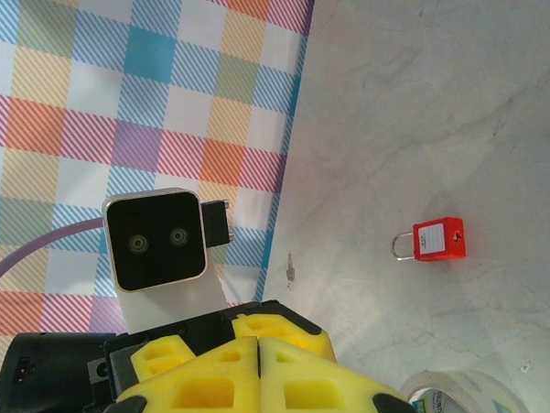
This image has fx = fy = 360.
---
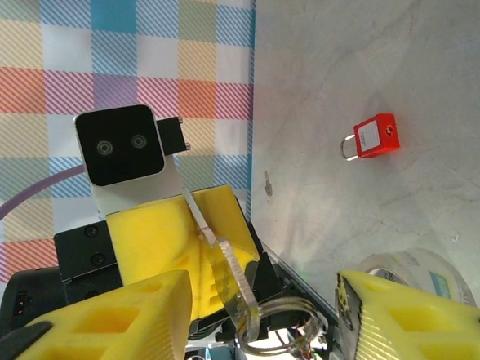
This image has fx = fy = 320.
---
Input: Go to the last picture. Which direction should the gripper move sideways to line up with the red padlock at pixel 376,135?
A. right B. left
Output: A
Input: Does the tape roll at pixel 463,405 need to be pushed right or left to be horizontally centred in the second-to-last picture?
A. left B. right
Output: A
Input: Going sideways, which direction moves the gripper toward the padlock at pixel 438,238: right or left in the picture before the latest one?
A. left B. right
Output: B
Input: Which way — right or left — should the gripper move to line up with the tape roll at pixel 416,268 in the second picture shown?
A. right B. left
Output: A
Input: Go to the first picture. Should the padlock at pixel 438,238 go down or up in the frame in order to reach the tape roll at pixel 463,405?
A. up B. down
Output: B
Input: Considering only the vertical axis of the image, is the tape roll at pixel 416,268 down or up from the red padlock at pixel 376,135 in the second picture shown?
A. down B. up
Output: A
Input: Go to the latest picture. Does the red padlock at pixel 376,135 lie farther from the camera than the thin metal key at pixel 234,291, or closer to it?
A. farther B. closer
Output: A
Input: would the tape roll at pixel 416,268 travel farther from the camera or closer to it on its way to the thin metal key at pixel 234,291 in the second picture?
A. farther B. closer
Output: B
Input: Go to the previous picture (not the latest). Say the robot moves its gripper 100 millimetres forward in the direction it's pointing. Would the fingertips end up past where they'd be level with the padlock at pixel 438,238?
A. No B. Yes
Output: A
